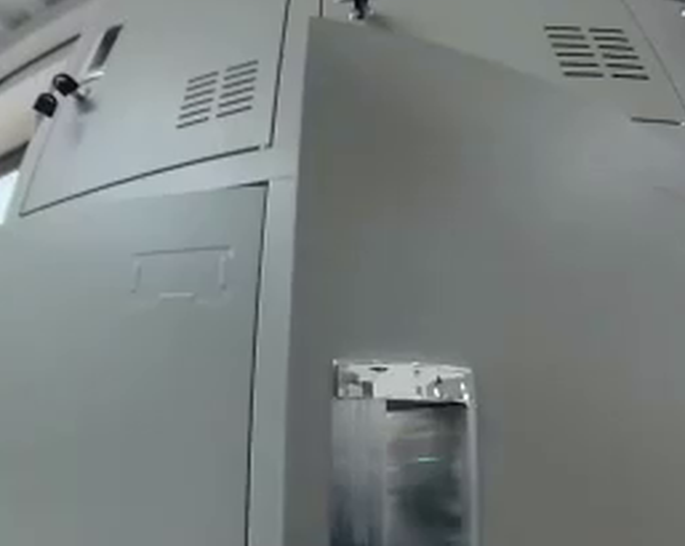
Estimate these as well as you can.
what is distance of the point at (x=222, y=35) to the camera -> 14.0 in.
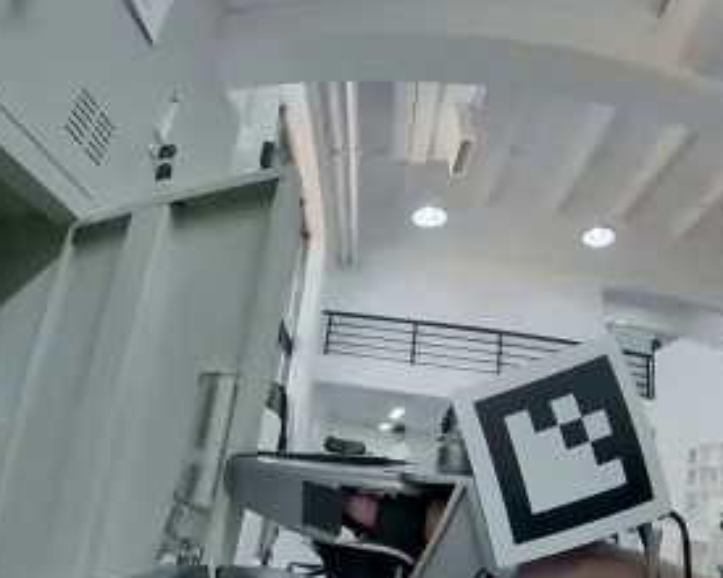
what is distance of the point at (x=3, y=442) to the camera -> 10.3 in.
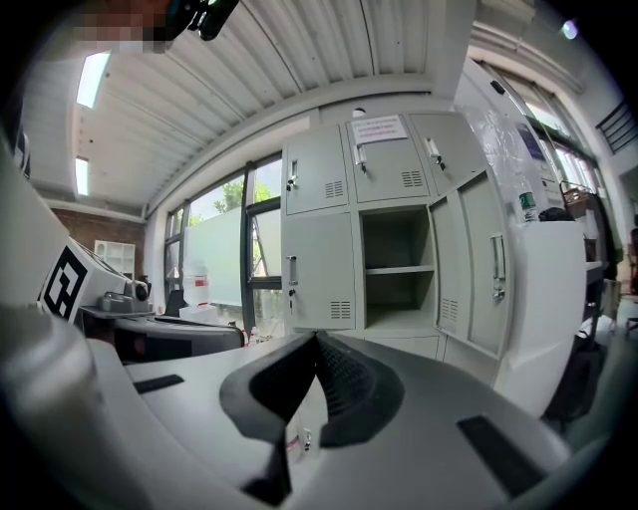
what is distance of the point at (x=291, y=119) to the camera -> 46.4 in.
